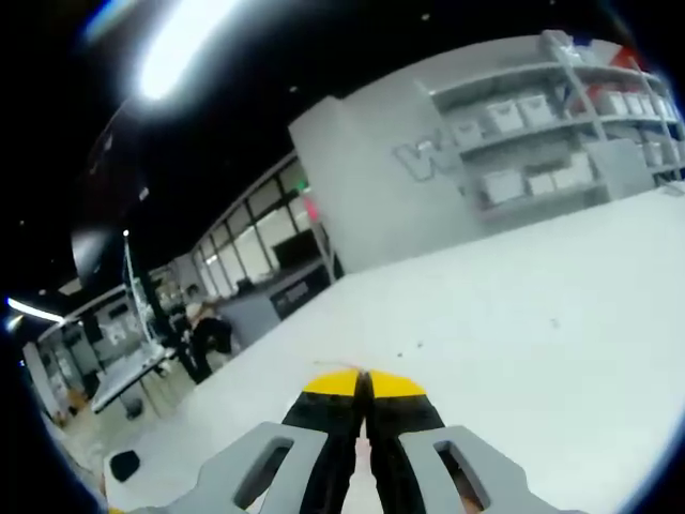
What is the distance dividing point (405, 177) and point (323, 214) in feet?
3.441

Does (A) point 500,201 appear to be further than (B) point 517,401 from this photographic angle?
Yes

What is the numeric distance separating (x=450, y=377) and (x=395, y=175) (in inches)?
96.41

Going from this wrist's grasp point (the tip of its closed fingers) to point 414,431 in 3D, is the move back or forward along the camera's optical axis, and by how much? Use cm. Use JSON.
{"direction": "back", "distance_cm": 6.9}

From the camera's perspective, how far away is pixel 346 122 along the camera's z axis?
230.7 centimetres

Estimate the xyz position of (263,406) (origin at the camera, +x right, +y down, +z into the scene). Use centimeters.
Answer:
(-15.5, 23.1, 29.9)

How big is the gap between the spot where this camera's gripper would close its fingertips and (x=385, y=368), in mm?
207

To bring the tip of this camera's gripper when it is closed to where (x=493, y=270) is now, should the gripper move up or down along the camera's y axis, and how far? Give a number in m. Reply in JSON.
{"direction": "up", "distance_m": 0.045}

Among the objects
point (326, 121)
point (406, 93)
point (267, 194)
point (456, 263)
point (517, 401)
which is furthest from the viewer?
point (267, 194)

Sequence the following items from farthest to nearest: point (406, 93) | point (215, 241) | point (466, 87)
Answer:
1. point (215, 241)
2. point (406, 93)
3. point (466, 87)

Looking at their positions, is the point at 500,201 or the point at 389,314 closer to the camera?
the point at 389,314

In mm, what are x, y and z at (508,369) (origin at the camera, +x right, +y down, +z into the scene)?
(173, 119, 198)

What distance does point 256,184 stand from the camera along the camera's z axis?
369.0 centimetres

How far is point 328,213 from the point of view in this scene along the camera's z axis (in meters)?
2.643

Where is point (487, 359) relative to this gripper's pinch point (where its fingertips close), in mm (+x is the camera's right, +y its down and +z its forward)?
(151, 61, 106)

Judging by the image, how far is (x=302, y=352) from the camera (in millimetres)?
460

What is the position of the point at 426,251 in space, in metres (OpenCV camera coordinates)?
(0.766, -0.165, 2.459)

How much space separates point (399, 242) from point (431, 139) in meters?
1.239

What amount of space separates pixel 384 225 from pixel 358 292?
1891 millimetres

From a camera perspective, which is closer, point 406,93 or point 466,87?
point 466,87

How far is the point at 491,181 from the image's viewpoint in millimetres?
1719

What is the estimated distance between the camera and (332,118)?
2325 millimetres

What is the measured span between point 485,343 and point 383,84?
290.2 centimetres

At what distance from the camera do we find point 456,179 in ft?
7.054

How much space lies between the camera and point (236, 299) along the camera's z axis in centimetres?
226.2

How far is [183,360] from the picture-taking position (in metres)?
0.475

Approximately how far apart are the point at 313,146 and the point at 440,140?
150.5cm
